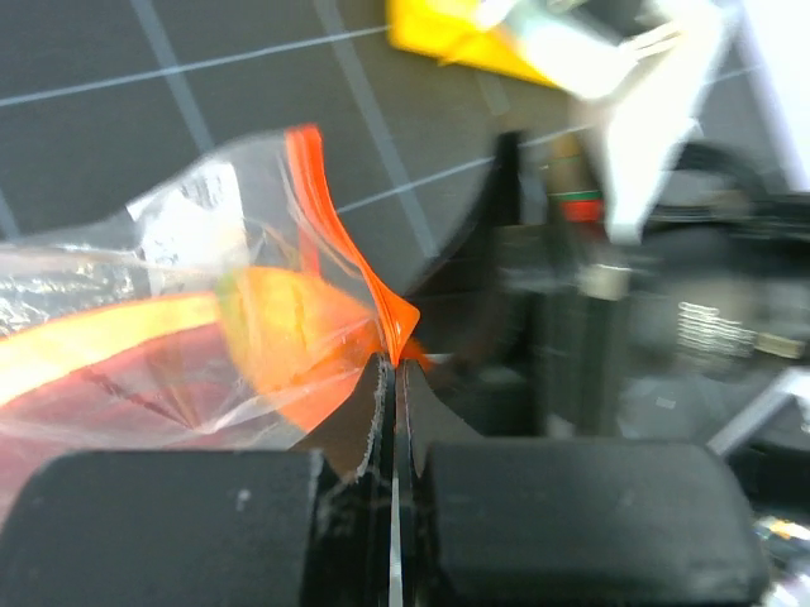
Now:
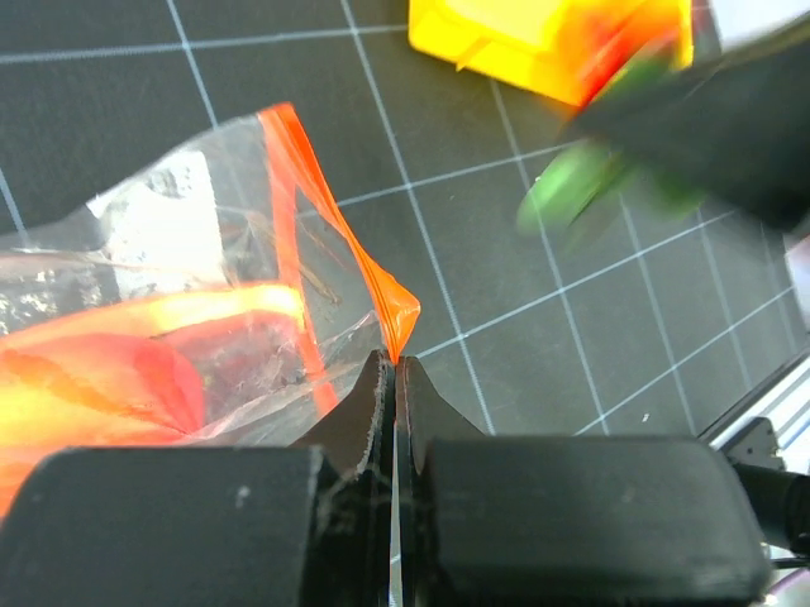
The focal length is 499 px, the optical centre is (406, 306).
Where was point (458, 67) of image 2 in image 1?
[444, 62]
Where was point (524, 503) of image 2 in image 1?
on the gripper
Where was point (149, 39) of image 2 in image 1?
[138, 67]
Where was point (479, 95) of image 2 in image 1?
[467, 89]
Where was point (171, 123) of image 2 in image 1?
[164, 146]
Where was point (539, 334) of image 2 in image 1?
hidden
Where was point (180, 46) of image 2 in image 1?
[167, 70]
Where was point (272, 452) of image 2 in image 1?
on the gripper
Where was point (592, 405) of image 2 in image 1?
hidden
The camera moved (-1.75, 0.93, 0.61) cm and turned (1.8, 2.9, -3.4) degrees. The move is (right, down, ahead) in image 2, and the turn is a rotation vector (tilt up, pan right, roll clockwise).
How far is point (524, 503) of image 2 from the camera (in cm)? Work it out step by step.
Same point in image 1: it moves with the camera, so can't triangulate
Estimated depth ~ 3.2 cm
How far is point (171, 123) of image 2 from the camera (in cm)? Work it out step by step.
Same point in image 1: (164, 146)
Lens distortion: small
With the camera's turn undone = (164, 146) rotated by (-1.8, -2.9, 3.4) degrees = (144, 144)
Parallax in x = 144 - 171 = -27 px
Pixels from centre = 144 - 406 = -262 px
Depth = (focal length * move right - pixels from centre * move ahead) / parallax = (499 * (-1.75) - (-262) * 0.61) / (-27) = (-873.25 - (-159.82)) / (-27) = -713.43 / (-27) = 26.4 cm
